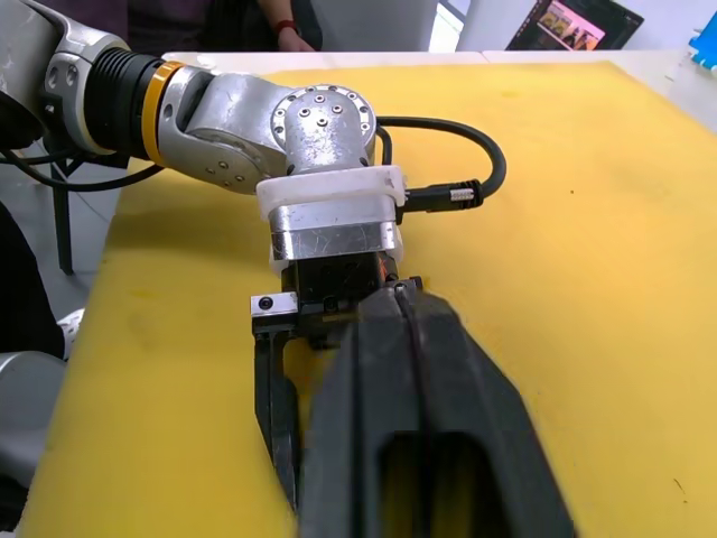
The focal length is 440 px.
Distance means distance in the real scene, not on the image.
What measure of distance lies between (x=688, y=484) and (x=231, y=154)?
0.252m

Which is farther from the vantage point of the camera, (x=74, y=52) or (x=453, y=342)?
(x=74, y=52)

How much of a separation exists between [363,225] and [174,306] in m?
0.135

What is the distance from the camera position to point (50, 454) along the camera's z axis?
17.8 centimetres

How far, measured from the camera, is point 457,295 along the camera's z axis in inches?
9.79

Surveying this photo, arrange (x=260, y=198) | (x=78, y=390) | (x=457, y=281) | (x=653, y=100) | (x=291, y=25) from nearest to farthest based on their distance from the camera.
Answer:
1. (x=260, y=198)
2. (x=78, y=390)
3. (x=457, y=281)
4. (x=653, y=100)
5. (x=291, y=25)

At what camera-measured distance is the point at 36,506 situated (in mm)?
165

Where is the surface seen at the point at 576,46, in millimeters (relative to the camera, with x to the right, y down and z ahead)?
(456, -464, 923)

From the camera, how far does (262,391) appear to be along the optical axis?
0.181m

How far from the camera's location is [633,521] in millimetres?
173

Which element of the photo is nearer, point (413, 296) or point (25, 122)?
point (413, 296)

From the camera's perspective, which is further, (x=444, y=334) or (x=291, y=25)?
(x=291, y=25)

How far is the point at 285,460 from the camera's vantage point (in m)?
0.170

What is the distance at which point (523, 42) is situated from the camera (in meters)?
1.058

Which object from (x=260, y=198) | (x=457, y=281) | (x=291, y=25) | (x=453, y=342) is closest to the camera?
(x=453, y=342)

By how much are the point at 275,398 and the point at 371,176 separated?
9.7cm

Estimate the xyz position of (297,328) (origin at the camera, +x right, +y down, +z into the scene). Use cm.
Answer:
(-2.7, 2.7, 18.8)

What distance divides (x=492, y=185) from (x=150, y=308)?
0.180 metres

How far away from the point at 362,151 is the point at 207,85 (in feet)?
0.301

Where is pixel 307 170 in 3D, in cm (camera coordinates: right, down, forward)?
(-2.4, -4.2, 19.6)

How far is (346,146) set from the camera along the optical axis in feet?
0.676

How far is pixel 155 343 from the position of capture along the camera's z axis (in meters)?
0.216

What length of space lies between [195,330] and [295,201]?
0.109m
